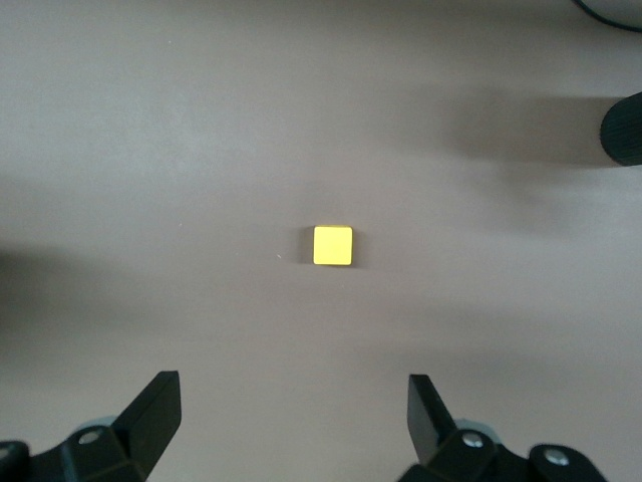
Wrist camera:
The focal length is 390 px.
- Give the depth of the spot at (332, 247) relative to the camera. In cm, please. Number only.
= 51.3
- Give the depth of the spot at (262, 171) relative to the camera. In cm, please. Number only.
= 55.3
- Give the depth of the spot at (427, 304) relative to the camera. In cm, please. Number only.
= 56.7
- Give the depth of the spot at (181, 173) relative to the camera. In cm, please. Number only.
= 55.4
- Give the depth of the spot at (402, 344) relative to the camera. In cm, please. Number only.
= 57.3
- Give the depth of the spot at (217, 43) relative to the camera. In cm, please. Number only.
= 53.7
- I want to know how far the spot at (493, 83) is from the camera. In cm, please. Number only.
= 53.7
